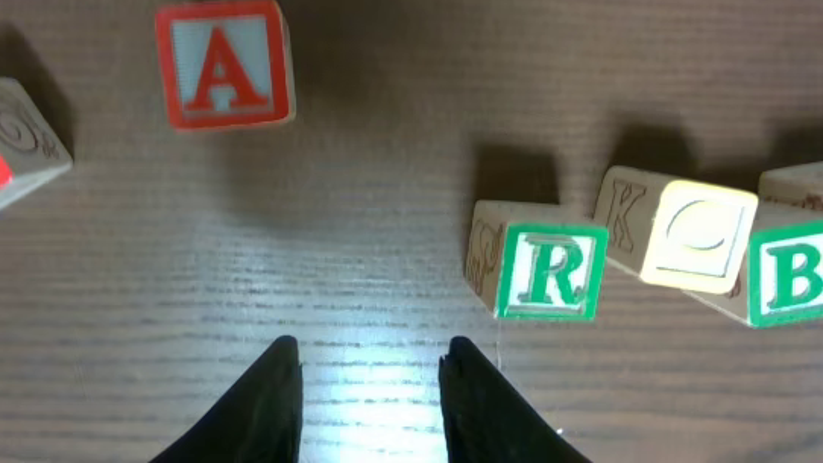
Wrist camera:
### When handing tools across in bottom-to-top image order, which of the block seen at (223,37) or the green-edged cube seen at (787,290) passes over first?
The green-edged cube.

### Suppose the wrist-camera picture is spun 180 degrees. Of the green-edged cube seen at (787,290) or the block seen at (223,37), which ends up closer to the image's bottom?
The block.

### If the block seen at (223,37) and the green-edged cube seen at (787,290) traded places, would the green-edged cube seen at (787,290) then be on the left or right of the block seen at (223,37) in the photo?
Left.

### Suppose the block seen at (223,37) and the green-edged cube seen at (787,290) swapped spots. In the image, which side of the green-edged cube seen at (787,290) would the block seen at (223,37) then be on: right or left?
Right.

